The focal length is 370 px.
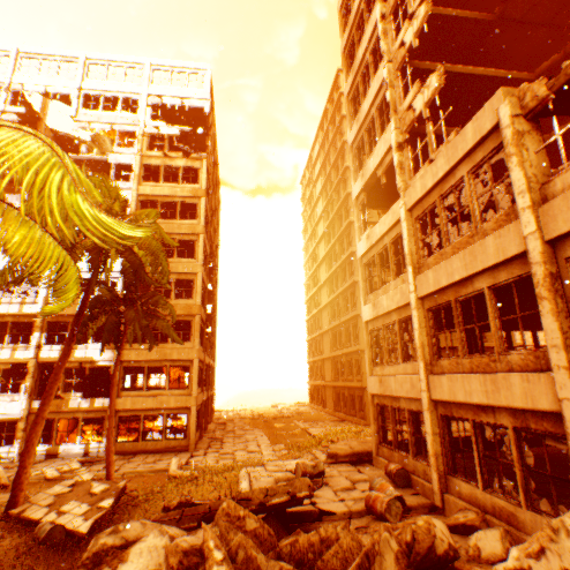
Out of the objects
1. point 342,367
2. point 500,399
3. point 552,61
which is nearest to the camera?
point 500,399

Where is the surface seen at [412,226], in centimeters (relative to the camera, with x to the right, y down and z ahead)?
(426, -196, 1212)

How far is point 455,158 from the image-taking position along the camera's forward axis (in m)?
9.49

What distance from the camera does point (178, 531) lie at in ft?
24.5

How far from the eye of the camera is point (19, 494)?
499 inches

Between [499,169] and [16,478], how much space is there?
71.9 ft

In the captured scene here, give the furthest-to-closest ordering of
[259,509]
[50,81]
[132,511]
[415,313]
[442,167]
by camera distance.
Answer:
[50,81] → [132,511] → [415,313] → [442,167] → [259,509]

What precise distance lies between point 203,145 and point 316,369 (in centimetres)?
3182

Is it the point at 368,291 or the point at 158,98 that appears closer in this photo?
the point at 368,291

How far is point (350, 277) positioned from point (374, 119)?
20.9m

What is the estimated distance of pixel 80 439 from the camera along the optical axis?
23309 mm

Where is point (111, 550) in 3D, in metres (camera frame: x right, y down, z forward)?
(-2.86, 4.39, 6.37)

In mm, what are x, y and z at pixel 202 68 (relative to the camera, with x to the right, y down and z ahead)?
(-6972, -18474, 30827)

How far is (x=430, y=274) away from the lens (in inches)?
422

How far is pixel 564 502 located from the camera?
29.8 feet

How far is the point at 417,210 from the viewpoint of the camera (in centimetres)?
1180

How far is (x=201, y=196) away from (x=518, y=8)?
21409mm

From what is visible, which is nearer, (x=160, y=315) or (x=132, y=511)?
(x=132, y=511)

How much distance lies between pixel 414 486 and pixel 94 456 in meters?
19.8

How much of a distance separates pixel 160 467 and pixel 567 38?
92.0ft

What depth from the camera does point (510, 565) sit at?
4.28 meters

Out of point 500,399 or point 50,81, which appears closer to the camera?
point 500,399

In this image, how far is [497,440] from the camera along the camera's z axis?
52.0 ft
